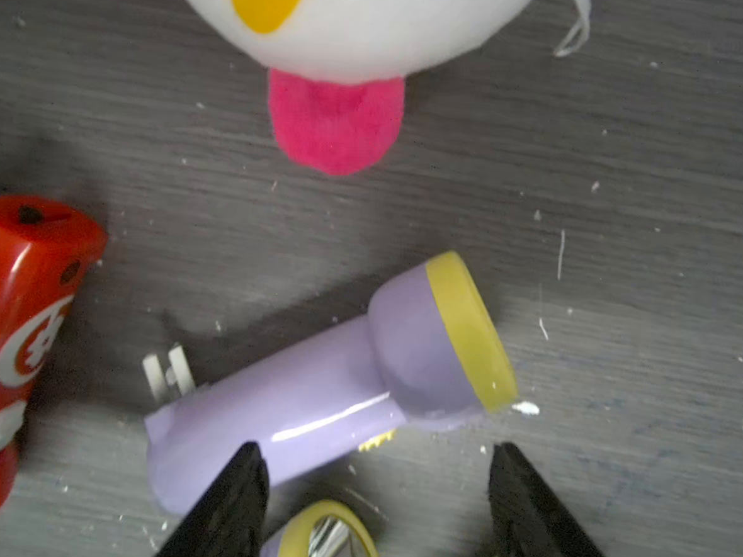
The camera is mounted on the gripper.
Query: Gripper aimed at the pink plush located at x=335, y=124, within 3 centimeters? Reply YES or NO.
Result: NO
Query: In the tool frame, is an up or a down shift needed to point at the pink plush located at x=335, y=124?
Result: up
